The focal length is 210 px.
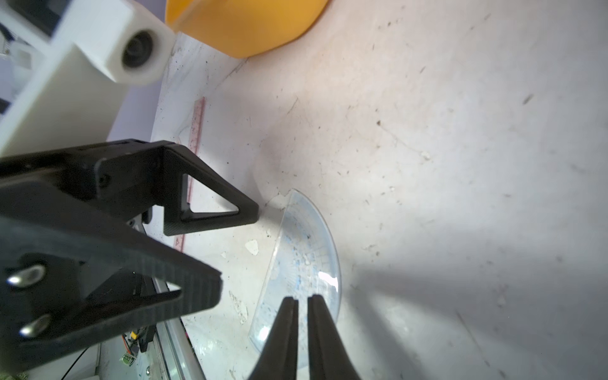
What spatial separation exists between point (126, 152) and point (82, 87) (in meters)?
0.04

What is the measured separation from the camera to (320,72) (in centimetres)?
13.7

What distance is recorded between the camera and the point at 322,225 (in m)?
0.12

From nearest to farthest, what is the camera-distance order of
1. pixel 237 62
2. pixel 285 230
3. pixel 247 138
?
pixel 285 230, pixel 247 138, pixel 237 62

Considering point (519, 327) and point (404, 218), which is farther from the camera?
point (404, 218)

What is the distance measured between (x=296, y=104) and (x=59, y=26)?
0.12 meters

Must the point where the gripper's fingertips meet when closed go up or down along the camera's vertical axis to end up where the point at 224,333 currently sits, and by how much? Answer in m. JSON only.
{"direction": "down", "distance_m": 0.065}

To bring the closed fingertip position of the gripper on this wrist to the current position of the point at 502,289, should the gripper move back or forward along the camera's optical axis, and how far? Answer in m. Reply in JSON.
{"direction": "back", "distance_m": 0.026}

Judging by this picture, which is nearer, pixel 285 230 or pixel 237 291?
pixel 285 230

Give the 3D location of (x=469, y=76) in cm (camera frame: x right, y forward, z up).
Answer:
(6.6, 8.2, 3.9)

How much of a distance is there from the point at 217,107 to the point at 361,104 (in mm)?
194

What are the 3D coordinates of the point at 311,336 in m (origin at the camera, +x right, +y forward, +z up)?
(0.004, 0.074, -0.049)

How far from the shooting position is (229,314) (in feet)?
0.58

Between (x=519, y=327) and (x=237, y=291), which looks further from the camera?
(x=237, y=291)

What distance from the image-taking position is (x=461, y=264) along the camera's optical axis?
3.04 inches

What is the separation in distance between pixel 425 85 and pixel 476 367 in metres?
0.10

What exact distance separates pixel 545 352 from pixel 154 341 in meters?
0.40

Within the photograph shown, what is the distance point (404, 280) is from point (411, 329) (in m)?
0.02

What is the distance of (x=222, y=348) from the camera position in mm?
178

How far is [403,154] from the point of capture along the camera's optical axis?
0.10 metres

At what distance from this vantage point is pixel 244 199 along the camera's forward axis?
16.0 cm

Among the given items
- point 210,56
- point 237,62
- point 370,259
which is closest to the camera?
point 370,259

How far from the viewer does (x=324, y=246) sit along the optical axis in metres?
0.12

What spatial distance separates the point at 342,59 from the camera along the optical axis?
0.415ft

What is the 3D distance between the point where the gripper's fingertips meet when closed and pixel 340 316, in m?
0.03

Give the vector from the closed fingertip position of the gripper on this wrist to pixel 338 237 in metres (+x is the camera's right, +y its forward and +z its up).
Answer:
(0.020, 0.019, 0.025)

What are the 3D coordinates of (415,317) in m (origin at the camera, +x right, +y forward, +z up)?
(0.046, 0.086, -0.049)
